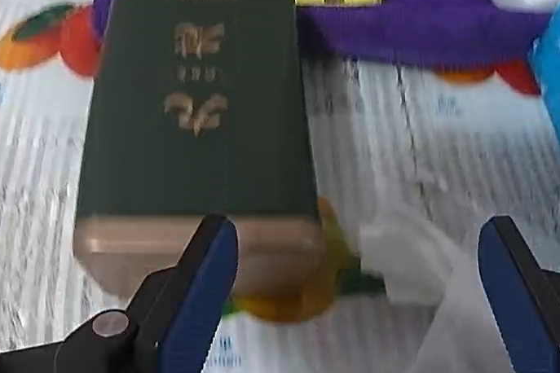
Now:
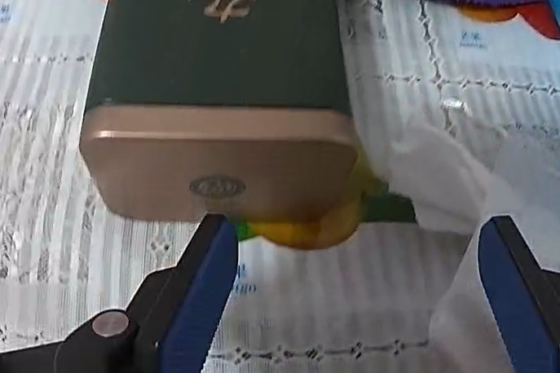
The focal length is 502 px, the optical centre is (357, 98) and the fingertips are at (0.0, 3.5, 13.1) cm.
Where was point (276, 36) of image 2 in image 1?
[246, 144]
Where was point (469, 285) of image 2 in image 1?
[438, 349]
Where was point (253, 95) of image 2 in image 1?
[225, 206]
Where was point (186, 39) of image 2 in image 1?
[162, 148]
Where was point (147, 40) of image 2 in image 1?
[126, 148]
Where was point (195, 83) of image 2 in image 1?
[171, 193]
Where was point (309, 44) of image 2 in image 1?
[276, 150]
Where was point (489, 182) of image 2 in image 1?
[457, 258]
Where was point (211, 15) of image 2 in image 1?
[185, 127]
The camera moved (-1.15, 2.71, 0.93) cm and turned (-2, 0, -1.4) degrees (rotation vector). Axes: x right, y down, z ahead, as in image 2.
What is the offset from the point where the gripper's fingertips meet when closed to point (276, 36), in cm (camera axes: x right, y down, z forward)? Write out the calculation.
Match in image 1: (246, 144)
Lens distortion: small
With the camera's turn undone = (246, 144) rotated by (2, 0, 1.4) degrees = (245, 124)
Parallax in y = 124 - 36 = 88 px
Pixels from centre = 124 - 98 = 26 px
Depth = (focal length * move down - pixels from centre * move ahead) / parallax = (502 * 2.71 - 26 * 0.93) / 88 = (1360.42 - 24.18) / 88 = 1336.24 / 88 = 15.2 cm
Right of the camera = (x - centre x) * depth / focal length = (276 - 357) * 15.2 / 502 = -2.5 cm
Down from the camera = (y - centre y) * depth / focal length = (36 - 98) * 15.2 / 502 = -1.9 cm
Offset = (right, down, depth) - fingertips = (-2.5, -1.9, 15.2) - (0.0, 3.5, 13.1) = (-2.5, -5.4, 2.1) cm
Between the fingers? no
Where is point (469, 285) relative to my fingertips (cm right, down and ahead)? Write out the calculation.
Match in image 1: (438, 349)
Lens distortion: too large to triangulate
Depth ~ 16.8 cm
Right of the camera ~ 4.0 cm
Down from the camera ~ 6.7 cm
Offset = (right, down, depth) - fingertips = (4.0, 6.7, 16.8) - (0.0, 3.5, 13.1) = (4.0, 3.2, 3.7) cm
Between the fingers? no
